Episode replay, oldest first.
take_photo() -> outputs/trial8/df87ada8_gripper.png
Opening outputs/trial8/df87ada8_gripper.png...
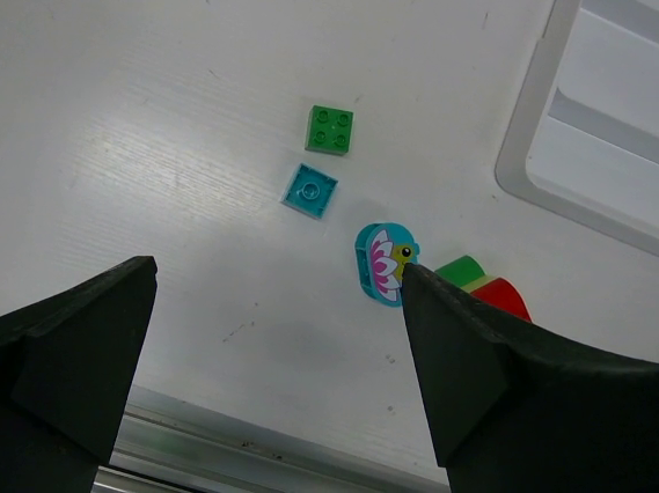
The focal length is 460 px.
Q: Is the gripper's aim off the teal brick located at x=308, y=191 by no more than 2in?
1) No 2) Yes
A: 1
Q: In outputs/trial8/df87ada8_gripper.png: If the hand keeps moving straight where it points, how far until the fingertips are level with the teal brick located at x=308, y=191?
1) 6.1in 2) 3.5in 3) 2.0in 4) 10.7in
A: 1
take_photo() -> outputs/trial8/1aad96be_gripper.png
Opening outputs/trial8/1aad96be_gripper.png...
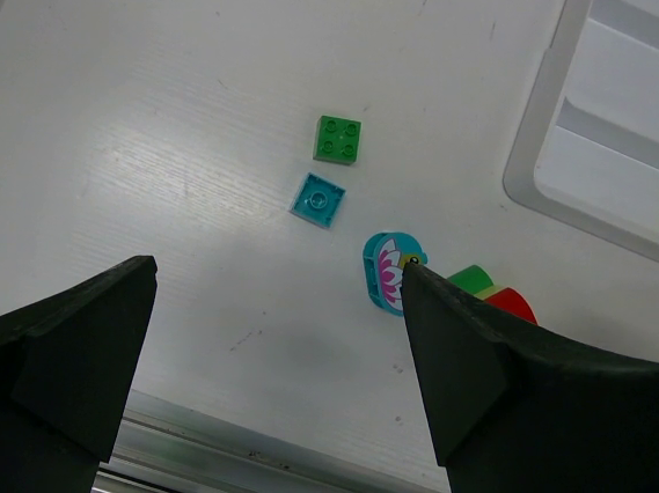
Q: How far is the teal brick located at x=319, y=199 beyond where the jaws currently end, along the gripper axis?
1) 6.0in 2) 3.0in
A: 1
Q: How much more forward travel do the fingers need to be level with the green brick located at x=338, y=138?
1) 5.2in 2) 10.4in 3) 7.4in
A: 3
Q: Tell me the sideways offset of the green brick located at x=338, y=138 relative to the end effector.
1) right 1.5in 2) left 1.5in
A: 1
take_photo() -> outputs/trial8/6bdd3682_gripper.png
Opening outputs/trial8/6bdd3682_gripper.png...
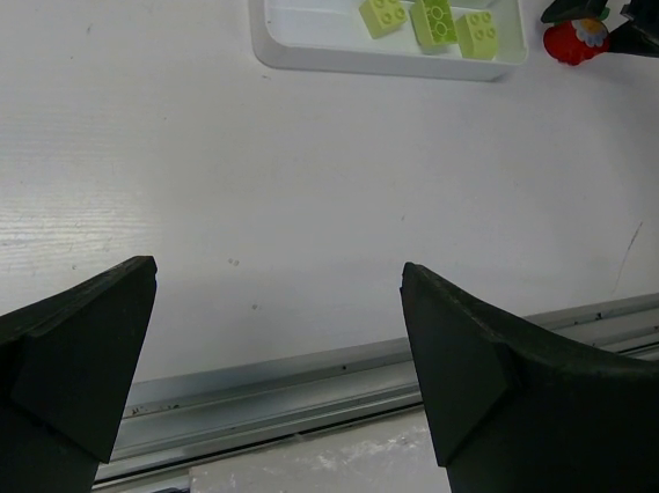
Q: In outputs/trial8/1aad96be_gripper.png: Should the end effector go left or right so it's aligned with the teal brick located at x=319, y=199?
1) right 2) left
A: 1
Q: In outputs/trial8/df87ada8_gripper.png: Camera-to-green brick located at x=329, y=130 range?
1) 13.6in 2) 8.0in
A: 1
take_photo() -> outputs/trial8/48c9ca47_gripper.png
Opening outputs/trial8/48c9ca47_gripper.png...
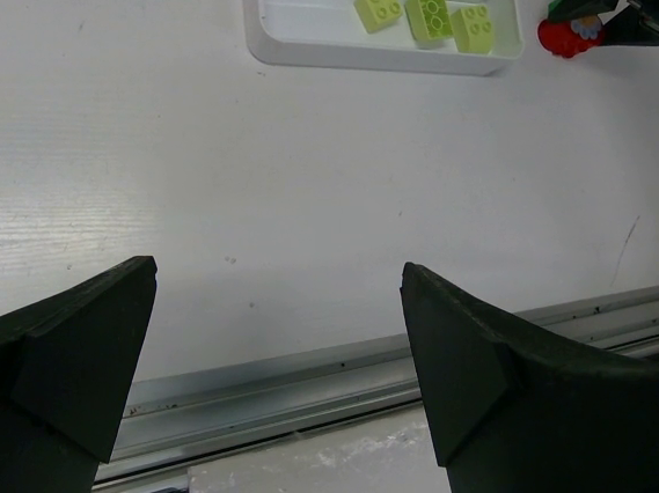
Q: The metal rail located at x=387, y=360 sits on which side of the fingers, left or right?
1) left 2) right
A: 2
